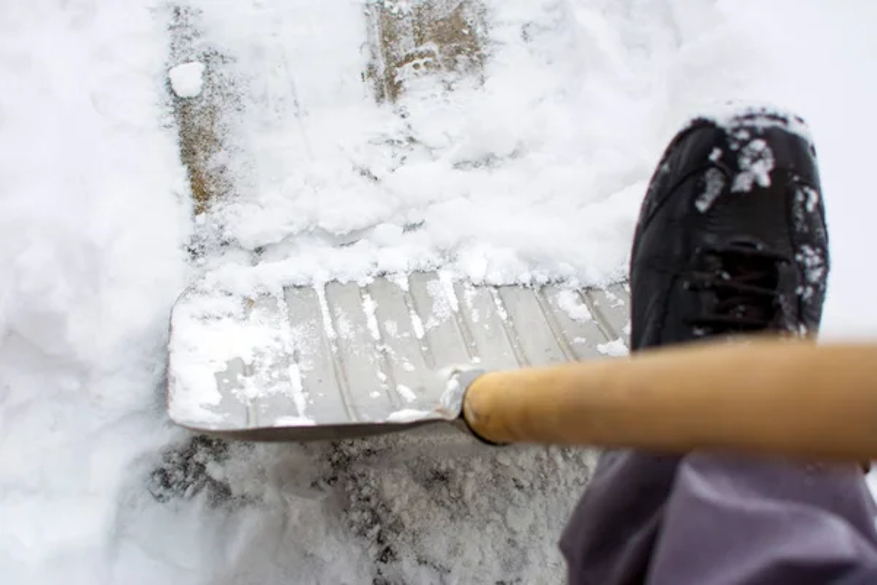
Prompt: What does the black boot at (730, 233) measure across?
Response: Best guess: 12.1 cm.

